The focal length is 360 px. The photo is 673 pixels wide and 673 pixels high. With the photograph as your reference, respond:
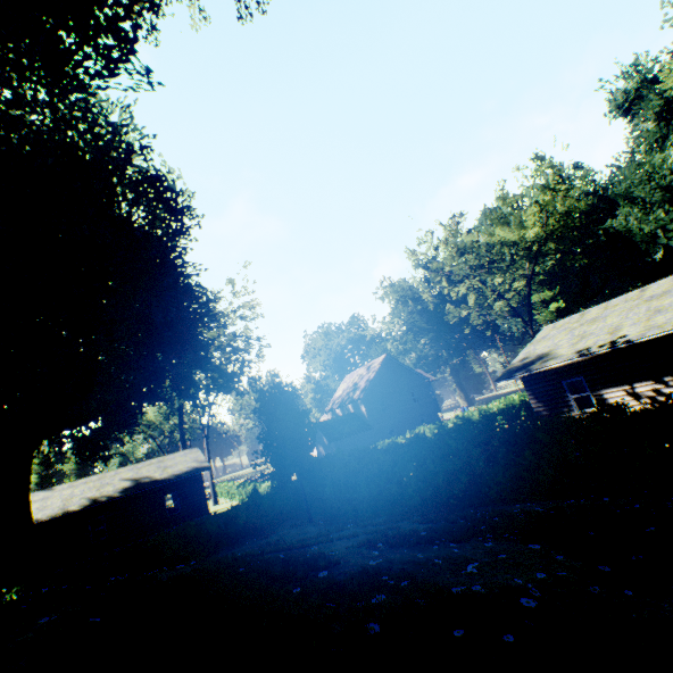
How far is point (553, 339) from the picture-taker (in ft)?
66.0

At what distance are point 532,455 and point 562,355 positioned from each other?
9.87m

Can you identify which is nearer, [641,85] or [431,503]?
[431,503]

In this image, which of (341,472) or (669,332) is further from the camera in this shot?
(341,472)

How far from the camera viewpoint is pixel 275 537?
20090 mm

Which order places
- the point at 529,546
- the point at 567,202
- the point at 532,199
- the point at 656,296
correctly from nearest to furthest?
the point at 529,546 < the point at 656,296 < the point at 567,202 < the point at 532,199

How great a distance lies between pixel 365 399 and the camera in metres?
43.1

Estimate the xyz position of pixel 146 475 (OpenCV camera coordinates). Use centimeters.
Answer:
(-1555, 1134, 2957)

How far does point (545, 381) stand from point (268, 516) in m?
17.9

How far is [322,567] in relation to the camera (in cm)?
324

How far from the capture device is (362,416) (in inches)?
1706

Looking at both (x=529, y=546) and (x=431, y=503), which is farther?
(x=431, y=503)

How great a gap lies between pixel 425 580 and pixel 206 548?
22.6 meters

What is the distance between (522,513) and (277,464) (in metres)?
16.1

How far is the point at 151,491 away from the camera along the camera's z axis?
2829 cm

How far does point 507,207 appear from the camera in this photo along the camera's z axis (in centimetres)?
6962

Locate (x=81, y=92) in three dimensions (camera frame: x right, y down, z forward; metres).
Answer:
(-7.44, -7.11, 10.34)

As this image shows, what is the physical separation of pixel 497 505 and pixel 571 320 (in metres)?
15.6

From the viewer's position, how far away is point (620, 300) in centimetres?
1913

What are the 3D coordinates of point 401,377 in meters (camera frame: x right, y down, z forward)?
(8.26, 5.23, 46.42)

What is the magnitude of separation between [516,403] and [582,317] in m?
18.2

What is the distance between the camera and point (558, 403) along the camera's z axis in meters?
18.3

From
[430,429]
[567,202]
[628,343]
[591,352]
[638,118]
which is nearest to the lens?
[628,343]
